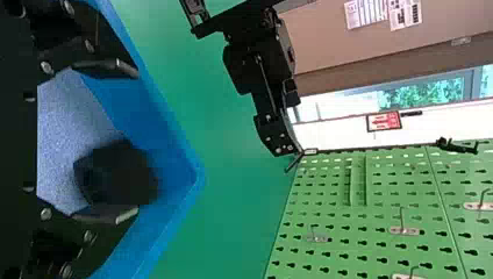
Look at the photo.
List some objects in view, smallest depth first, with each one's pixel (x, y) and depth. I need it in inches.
black object: [119, 172], 13.3 in
green pegboard: [380, 213], 31.5 in
black object: [442, 143], 32.4 in
black object: [413, 113], 51.8 in
red sign: [391, 120], 53.0 in

